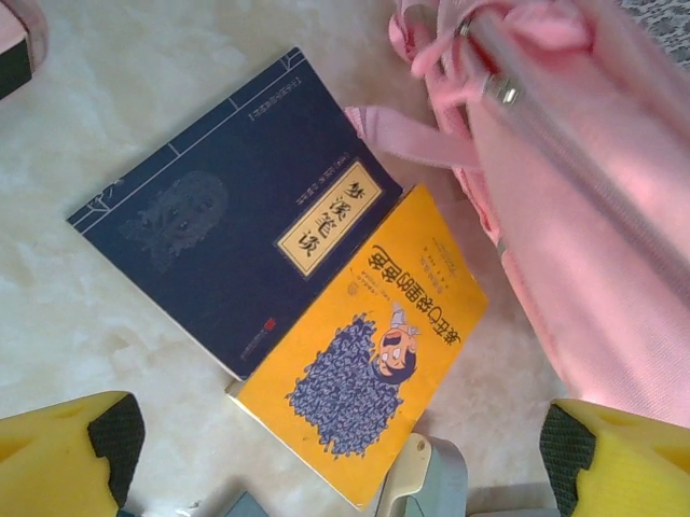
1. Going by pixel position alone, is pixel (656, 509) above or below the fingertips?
Below
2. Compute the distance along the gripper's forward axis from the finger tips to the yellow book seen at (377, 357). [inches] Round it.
7
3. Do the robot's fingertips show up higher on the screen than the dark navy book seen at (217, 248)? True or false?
False
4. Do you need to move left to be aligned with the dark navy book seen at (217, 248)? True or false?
True
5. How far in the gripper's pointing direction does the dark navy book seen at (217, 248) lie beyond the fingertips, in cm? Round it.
16
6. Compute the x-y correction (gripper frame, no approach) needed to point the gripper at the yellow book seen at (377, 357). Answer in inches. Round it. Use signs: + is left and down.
[-1, 5]
